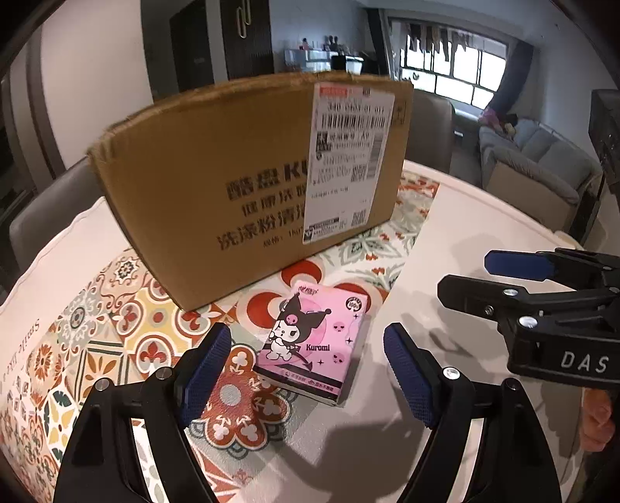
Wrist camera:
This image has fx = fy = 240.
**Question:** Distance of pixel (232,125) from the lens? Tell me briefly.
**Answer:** Roughly 0.104 m.

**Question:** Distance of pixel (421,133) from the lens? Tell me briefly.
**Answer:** Roughly 0.378 m.

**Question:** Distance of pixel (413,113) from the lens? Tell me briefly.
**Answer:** Roughly 0.371 m.

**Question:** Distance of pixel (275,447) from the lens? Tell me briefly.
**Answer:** Roughly 0.112 m.

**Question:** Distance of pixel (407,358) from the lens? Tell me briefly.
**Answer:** Roughly 0.086 m.

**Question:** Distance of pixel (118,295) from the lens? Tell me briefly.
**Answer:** Roughly 0.192 m.

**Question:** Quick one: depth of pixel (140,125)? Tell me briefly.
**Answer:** 0.076 m.

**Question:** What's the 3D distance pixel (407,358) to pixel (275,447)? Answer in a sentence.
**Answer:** The distance is about 0.098 m.

